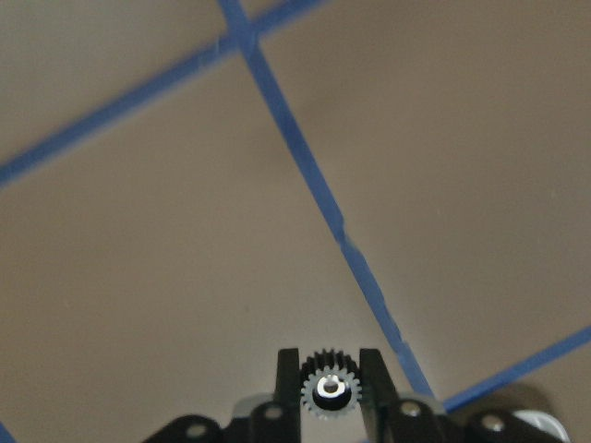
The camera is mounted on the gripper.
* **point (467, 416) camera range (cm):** 28
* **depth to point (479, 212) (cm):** 24
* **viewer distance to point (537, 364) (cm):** 27
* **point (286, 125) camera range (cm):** 23
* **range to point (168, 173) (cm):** 23
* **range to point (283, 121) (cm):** 23
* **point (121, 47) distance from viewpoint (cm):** 22
